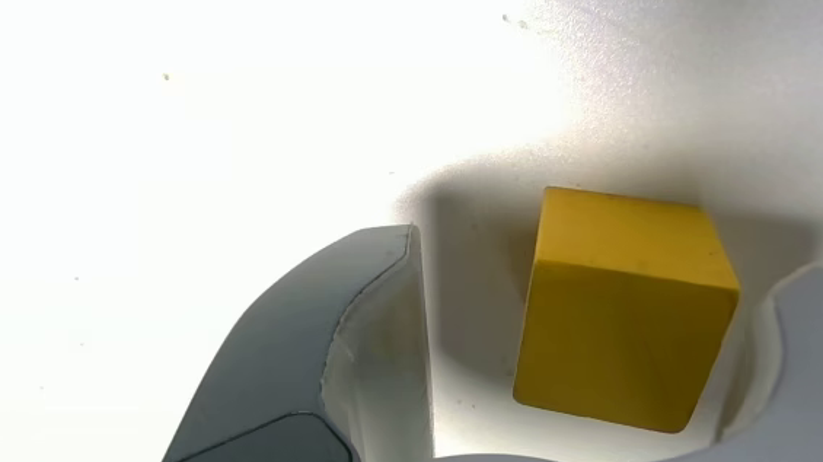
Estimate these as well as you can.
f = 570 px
is the yellow cube thinner than 53 mm across
Yep
